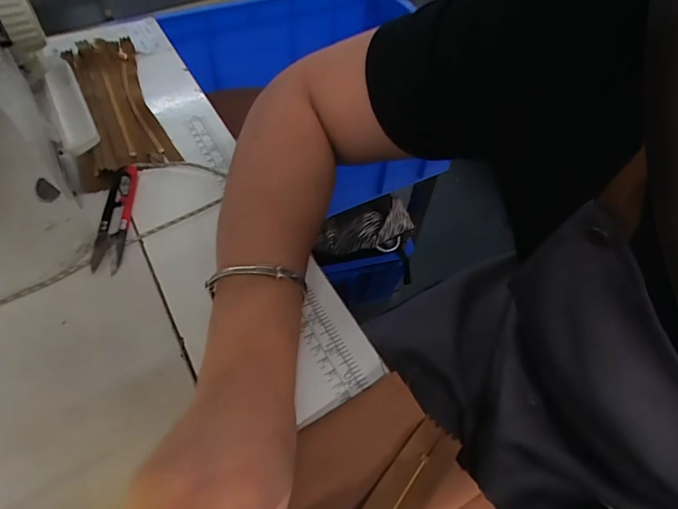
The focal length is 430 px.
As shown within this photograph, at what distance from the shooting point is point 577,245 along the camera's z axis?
0.253 m

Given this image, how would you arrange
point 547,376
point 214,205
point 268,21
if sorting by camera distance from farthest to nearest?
point 268,21, point 547,376, point 214,205

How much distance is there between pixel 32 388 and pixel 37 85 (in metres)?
0.228

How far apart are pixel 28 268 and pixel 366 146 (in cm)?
25.0

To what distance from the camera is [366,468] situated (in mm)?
251

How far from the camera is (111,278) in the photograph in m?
0.315

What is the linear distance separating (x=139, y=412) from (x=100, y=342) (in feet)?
0.190

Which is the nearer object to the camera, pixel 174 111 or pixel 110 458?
pixel 110 458

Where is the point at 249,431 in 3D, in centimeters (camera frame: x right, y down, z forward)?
(-4.3, 8.5, 20.9)

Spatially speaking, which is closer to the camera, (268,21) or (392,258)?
(268,21)

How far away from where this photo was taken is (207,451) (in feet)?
0.639

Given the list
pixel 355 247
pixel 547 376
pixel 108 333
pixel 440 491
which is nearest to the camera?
pixel 440 491

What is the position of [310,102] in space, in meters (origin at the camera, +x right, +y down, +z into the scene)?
(-0.019, -0.103, 0.294)

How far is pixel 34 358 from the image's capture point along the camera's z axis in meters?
0.279

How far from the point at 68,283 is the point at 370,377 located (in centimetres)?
22.4

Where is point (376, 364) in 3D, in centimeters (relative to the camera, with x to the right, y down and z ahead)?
(2.5, 7.4, 29.1)

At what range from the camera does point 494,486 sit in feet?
1.291

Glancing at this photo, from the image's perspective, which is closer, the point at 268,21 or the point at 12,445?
the point at 12,445

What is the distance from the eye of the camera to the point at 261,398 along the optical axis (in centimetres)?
22.6

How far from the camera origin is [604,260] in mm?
243

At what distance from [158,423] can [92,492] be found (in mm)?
46

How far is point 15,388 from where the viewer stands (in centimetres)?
26.7

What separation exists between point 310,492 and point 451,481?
0.261 feet
